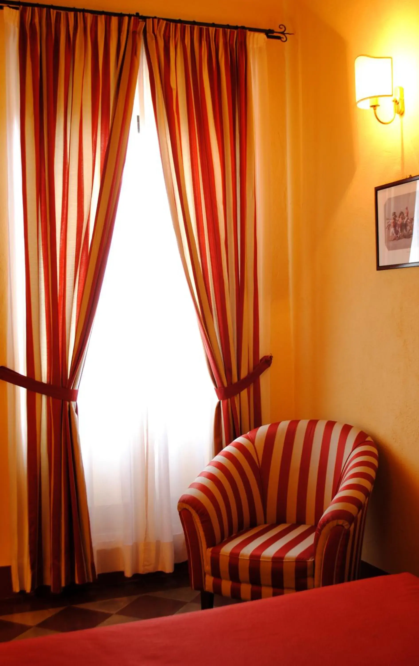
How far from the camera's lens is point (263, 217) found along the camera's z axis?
360 centimetres

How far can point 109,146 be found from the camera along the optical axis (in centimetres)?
329

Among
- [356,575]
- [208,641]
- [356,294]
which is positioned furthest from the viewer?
[356,294]

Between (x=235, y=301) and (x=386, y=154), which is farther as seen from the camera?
(x=235, y=301)

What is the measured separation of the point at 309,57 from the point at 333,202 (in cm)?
86

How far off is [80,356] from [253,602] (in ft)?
5.45

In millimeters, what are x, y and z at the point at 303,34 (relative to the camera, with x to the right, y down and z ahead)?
(523, -1666, 3588)

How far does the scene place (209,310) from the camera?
3.46 meters

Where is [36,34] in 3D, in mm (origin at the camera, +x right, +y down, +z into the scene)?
(-857, -1473, 3176)

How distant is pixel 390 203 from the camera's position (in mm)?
2848

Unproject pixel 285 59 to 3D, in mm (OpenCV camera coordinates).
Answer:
(440, -1581, 3717)

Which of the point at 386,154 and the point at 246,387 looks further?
the point at 246,387

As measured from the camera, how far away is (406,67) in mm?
2721

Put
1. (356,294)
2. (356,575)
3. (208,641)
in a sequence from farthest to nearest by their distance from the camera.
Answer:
(356,294) > (356,575) > (208,641)

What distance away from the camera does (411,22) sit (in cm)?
269

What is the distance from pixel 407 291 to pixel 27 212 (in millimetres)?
1856

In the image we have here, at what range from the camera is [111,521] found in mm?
3451

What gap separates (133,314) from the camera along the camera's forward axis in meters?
3.44

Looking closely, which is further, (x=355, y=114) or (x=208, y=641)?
(x=355, y=114)

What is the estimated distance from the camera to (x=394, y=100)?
2.78 metres

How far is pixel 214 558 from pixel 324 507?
607 millimetres

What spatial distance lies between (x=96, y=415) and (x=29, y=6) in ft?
6.81

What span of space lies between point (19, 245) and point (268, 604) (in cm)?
216
